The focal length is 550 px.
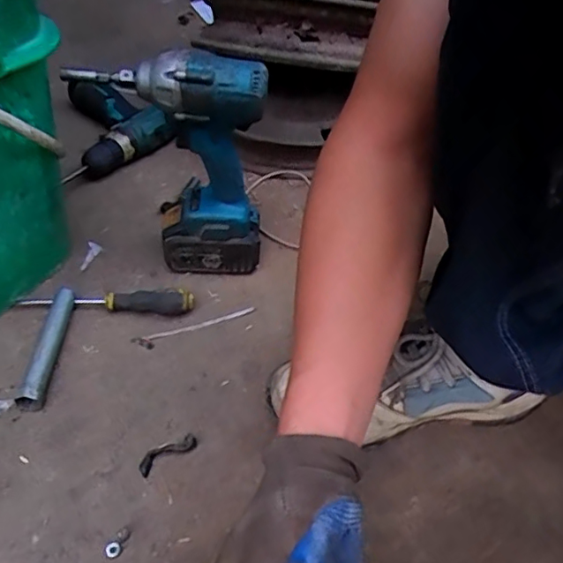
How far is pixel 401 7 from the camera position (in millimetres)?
306

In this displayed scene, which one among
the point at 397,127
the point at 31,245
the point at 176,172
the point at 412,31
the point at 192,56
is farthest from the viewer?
the point at 176,172

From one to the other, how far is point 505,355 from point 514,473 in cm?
19.2

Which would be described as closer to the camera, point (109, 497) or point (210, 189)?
point (109, 497)

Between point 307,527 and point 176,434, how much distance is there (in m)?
0.277

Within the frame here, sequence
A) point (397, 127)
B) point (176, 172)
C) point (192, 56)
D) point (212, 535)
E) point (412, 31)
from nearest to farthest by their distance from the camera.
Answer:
point (412, 31) → point (397, 127) → point (212, 535) → point (192, 56) → point (176, 172)

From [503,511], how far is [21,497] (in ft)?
1.369

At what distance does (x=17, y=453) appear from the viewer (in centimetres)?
48.9

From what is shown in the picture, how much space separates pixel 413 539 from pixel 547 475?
6.04 inches

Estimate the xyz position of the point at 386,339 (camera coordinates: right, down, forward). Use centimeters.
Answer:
(6.6, 3.6, 34.3)

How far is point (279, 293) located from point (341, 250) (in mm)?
311

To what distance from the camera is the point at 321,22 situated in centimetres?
70.0

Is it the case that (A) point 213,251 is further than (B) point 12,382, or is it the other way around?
(A) point 213,251

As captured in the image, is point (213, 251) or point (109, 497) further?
point (213, 251)

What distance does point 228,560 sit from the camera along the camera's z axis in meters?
0.267

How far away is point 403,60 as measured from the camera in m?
0.318

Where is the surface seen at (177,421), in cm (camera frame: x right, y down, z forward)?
(-9.9, 13.3, 52.4)

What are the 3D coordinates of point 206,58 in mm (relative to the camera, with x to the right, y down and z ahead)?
(-68, -204, 506)

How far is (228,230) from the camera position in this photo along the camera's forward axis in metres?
0.621

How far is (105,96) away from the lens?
2.719 feet

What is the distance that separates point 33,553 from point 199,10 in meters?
1.100

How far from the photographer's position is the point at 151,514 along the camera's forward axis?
462 mm

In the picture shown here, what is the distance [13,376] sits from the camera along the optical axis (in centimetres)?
54.3
